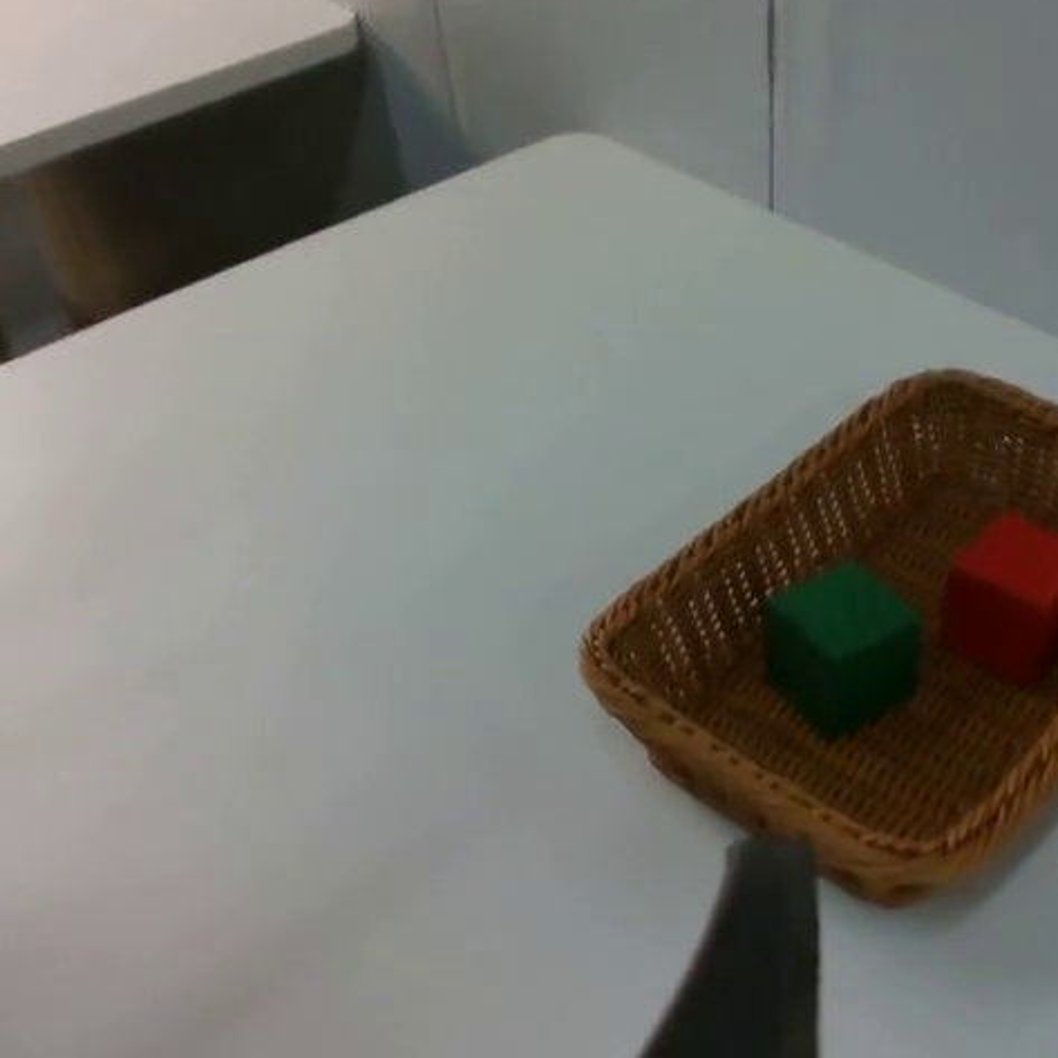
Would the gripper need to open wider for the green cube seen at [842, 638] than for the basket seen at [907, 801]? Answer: no
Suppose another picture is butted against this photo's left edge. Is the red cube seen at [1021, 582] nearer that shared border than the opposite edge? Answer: no
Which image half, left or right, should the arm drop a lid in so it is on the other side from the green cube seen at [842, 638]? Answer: left
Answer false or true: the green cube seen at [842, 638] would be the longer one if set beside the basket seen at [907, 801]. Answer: false
